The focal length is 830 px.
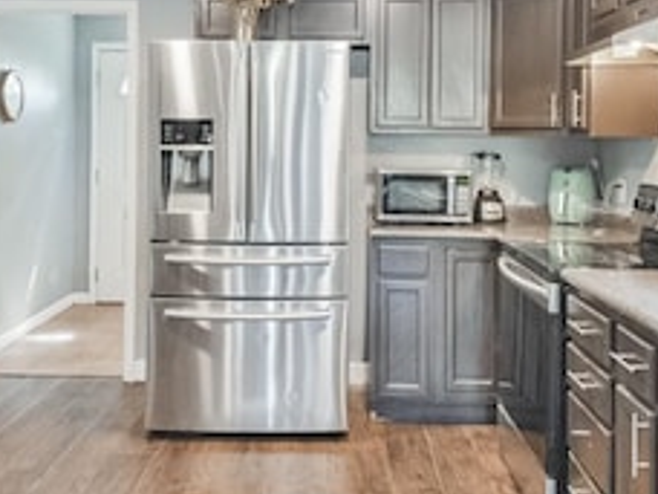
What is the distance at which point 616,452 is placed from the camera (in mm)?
2429

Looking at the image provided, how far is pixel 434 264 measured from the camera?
161 inches

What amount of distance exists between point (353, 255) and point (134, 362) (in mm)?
1386

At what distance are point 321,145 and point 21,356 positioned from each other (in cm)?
258

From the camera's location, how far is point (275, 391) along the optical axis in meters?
3.94

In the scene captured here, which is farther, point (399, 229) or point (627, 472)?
point (399, 229)

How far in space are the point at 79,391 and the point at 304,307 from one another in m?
1.50

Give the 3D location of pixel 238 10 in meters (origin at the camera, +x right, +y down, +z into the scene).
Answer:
(-0.45, -1.17, 3.93)

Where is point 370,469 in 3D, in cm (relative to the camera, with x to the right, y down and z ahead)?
(17, 91, 361)

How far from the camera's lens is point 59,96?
603 centimetres

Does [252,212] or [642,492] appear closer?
[642,492]

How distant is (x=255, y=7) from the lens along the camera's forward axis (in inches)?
154

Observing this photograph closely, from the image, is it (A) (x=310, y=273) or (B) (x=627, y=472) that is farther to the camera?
(A) (x=310, y=273)

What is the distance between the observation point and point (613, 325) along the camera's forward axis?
94.4 inches

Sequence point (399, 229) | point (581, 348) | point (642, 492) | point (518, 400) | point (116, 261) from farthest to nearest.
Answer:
1. point (116, 261)
2. point (399, 229)
3. point (518, 400)
4. point (581, 348)
5. point (642, 492)

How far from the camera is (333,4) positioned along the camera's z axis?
13.9 ft

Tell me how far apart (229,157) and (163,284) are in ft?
2.19

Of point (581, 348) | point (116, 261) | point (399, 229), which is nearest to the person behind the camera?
point (581, 348)

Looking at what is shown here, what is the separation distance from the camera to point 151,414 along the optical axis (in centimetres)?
391

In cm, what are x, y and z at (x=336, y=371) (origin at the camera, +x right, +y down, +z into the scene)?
(3, 56, 394)

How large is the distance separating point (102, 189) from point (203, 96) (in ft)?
10.3

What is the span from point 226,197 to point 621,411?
2064 millimetres

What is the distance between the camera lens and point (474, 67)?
4.30 metres
